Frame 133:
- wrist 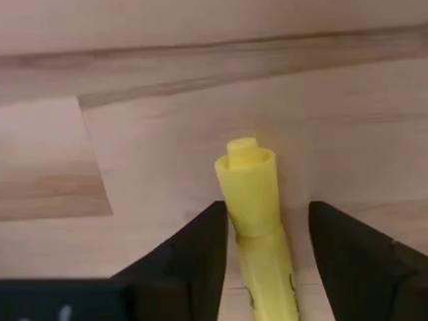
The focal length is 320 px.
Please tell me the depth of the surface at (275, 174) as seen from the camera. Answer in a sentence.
The camera is 0.097 m from the surface at (275, 174).

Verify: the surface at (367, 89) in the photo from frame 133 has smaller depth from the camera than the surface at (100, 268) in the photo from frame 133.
Yes.

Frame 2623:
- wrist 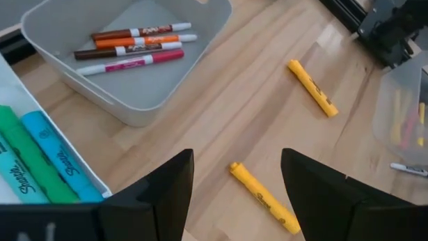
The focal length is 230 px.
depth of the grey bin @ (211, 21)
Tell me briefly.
Looks like 0.315 m.

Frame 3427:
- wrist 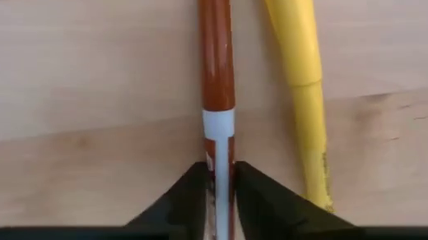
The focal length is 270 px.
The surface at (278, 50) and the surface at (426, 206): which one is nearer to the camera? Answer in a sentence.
The surface at (278, 50) is closest.

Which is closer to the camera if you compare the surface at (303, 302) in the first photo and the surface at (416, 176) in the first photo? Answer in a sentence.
That's the surface at (416, 176) in the first photo.

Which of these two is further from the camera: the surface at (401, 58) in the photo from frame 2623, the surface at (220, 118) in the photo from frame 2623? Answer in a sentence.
The surface at (401, 58) in the photo from frame 2623 is further away.

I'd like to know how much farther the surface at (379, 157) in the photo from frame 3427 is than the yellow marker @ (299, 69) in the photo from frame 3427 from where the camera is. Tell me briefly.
Looks like 0.029 m.

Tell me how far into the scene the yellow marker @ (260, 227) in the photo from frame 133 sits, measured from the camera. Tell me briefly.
Maybe 0.097 m.

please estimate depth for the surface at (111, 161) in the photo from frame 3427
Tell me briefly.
Approximately 0.103 m.

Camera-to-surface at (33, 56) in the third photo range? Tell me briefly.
Looks like 0.088 m.

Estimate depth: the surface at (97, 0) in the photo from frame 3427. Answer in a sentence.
That's 0.085 m.

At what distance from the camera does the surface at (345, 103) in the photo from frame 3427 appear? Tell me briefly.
0.108 m from the camera.

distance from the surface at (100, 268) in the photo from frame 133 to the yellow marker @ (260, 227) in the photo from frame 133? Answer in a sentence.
My estimate is 0.075 m.

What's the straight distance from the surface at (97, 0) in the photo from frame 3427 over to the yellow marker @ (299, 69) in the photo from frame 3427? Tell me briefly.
0.070 m or so.

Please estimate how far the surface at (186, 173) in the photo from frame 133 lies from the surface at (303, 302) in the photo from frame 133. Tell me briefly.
Around 0.065 m, point to point.

